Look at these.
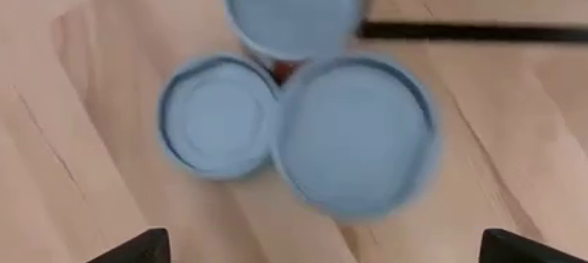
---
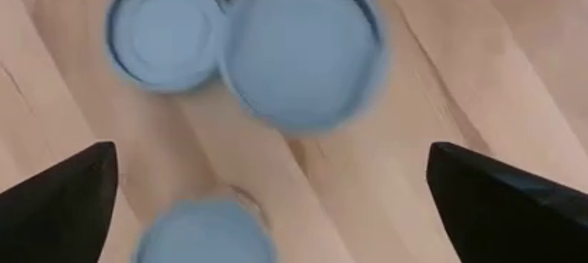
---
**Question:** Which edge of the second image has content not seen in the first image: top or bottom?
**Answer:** bottom

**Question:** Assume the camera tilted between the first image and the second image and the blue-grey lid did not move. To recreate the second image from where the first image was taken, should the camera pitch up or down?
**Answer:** down

